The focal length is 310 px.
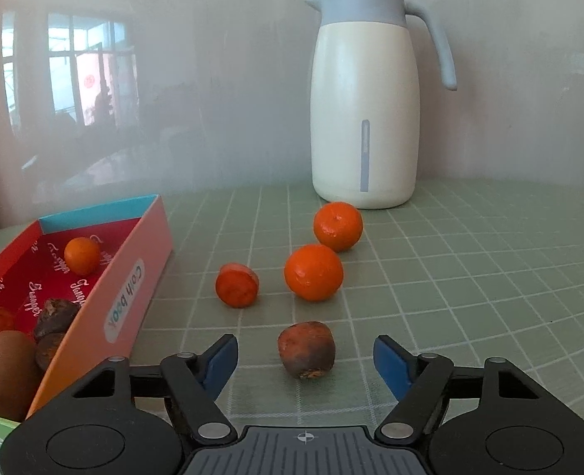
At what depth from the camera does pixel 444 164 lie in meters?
0.443

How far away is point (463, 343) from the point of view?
0.547ft

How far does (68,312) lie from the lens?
0.174 meters

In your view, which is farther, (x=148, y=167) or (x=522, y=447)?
(x=148, y=167)

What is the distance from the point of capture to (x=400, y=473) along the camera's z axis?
1.68 inches

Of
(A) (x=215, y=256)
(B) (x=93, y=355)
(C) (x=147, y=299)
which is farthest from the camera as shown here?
(A) (x=215, y=256)

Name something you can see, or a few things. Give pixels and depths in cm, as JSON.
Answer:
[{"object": "brown fruit", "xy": [306, 354], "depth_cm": 14.5}, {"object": "box", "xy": [127, 286], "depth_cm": 18.5}, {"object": "jug", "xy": [365, 114], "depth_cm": 29.3}]

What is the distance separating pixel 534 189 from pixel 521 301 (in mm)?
340

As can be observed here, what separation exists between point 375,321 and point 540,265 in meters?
0.188

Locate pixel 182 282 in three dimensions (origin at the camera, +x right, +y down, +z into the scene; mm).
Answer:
(-91, 36, 246)

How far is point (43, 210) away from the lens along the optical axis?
0.473 meters

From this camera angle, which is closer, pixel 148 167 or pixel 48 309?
pixel 48 309

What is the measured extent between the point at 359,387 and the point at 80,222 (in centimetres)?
30.4

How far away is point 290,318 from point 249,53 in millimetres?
361

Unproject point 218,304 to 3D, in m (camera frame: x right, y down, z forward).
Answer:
(-0.054, 0.048, 0.219)

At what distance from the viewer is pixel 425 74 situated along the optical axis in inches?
15.03

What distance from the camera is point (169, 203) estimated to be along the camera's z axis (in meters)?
0.411

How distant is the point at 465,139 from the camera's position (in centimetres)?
42.2
